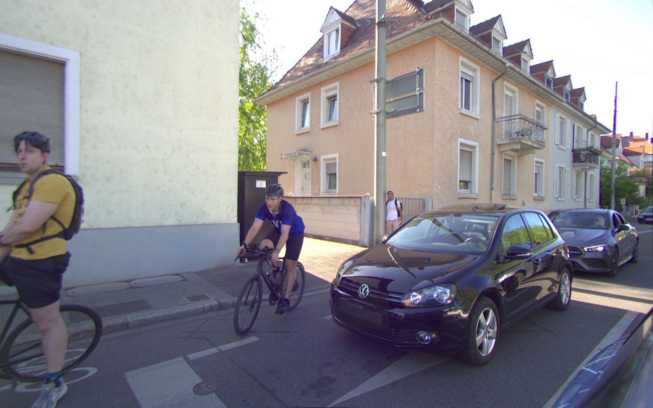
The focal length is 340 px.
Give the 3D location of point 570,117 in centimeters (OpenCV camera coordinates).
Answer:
(1635, -526, 2227)

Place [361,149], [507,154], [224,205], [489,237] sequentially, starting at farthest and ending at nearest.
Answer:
[507,154] → [361,149] → [224,205] → [489,237]

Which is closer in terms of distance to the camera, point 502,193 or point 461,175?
point 461,175

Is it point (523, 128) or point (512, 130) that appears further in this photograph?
point (512, 130)

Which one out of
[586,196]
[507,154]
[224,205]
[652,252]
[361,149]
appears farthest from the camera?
[586,196]

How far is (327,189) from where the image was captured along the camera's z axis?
55.6 feet

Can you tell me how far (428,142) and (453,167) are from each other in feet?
5.05

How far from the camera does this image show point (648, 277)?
6.89 m

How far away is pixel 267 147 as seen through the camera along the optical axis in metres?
20.9

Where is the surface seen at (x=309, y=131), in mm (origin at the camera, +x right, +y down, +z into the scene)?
(-649, -3456, 17650)

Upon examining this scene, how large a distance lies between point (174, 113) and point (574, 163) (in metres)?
26.3

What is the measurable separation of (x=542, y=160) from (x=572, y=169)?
5.09 m

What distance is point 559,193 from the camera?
69.2 ft

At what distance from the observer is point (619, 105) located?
30.7m

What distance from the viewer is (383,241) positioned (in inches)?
183

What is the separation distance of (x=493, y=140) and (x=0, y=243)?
53.7ft

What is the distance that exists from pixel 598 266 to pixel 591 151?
20.9 metres

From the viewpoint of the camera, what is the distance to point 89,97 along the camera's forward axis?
18.1ft

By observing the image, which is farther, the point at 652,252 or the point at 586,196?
the point at 586,196

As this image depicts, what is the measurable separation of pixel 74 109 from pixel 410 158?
1051 cm

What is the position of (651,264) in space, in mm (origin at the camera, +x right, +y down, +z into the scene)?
(8196, 1533, 8394)

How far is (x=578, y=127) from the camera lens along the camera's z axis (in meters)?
23.4

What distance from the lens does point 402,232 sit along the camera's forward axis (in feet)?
15.6
